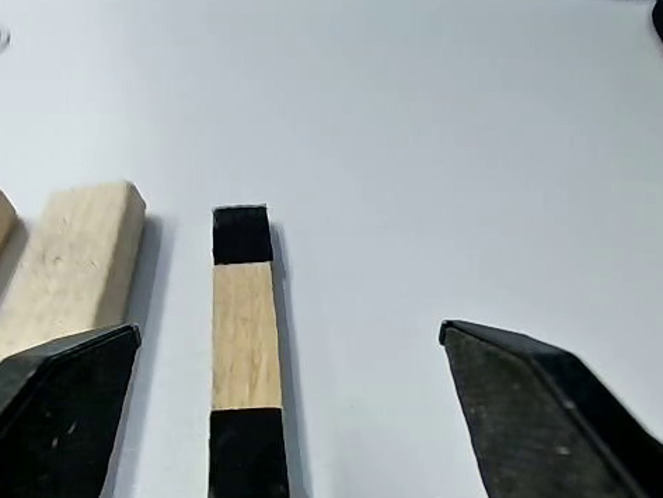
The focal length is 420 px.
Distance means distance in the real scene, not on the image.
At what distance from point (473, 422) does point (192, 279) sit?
0.130m

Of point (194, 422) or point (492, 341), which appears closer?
point (492, 341)

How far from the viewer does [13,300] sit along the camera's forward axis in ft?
0.457

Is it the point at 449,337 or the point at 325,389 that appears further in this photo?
the point at 325,389

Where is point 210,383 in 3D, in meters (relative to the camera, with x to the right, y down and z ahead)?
(-0.044, 0.049, 0.148)

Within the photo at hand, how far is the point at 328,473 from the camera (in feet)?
0.430

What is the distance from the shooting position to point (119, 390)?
0.083m

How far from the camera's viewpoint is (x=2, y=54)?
10.84 inches

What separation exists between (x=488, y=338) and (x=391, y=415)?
3.04 inches

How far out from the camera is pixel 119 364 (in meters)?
0.085

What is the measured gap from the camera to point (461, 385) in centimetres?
9.0

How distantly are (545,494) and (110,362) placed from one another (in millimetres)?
80

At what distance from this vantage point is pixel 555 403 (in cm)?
6.2

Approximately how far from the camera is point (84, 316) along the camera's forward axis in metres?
0.137

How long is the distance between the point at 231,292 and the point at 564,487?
128mm

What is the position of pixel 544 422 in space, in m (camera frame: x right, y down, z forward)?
(0.031, 0.026, 0.063)

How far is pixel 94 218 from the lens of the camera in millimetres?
164

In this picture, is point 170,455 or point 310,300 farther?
point 310,300

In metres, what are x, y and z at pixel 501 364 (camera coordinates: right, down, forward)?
(0.030, 0.020, 0.076)

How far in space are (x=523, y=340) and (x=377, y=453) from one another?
3.08 inches

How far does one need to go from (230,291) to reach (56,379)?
101 millimetres

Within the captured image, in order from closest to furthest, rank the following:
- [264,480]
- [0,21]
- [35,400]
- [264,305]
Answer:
[35,400], [264,480], [264,305], [0,21]

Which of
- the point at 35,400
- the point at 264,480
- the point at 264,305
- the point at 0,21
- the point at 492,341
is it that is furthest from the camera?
the point at 0,21
